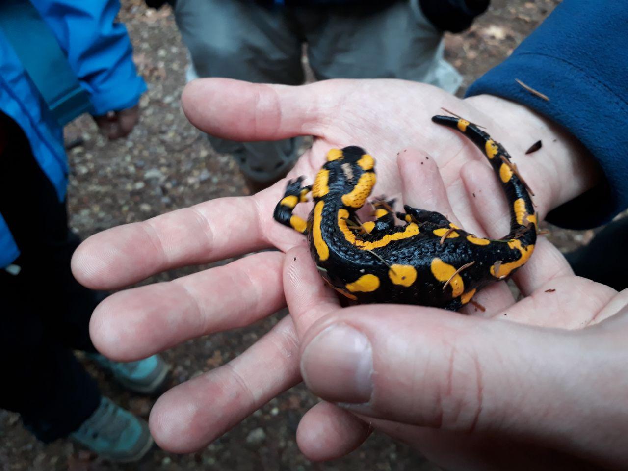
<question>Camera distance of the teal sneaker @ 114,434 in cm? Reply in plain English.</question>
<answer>The depth of the teal sneaker @ 114,434 is 116.9 centimeters.</answer>
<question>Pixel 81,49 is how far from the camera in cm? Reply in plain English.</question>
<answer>Pixel 81,49 lies at roughly 102.2 centimeters from the camera.</answer>
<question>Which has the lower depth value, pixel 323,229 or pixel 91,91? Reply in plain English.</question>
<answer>Between pixel 323,229 and pixel 91,91, the one more in the foreground is pixel 323,229.</answer>
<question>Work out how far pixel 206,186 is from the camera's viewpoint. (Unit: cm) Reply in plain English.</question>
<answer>By my estimate, pixel 206,186 is 163.2 centimeters from the camera.</answer>
